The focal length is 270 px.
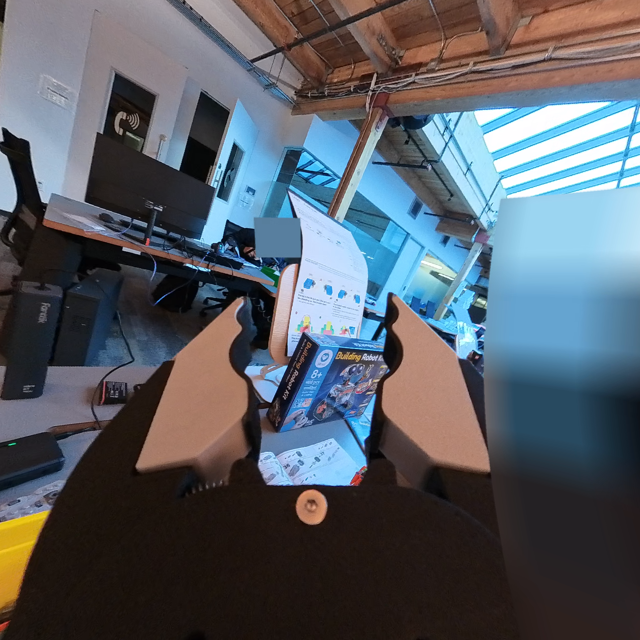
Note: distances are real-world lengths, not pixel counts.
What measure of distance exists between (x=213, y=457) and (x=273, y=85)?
16.592 feet

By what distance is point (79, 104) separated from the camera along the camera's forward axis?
3006 millimetres

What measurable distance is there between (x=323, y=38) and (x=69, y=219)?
386.0cm

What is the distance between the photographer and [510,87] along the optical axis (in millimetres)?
2234

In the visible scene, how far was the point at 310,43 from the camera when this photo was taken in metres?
3.52

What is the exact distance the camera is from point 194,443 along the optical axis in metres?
0.07

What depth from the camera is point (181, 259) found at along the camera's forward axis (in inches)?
60.05

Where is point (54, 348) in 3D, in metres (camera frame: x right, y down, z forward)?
(-1.407, 0.151, 1.424)

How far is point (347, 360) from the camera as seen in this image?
2.028 feet

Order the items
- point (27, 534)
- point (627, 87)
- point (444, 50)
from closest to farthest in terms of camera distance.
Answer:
point (27, 534), point (627, 87), point (444, 50)

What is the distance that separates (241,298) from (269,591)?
0.10 meters

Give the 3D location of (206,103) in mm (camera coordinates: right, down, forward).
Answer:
(-1541, -2948, 3656)

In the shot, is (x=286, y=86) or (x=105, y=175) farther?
(x=286, y=86)

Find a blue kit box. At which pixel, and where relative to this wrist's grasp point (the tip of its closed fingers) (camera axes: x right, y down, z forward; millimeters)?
(329, 381), offset (22, 154, 459)

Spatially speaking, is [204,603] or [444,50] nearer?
[204,603]

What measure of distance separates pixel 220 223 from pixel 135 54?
1.98 meters

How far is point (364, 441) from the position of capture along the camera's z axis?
2.219 ft

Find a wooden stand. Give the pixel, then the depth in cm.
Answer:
(283, 317), 60.7 cm

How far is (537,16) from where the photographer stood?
2153 mm
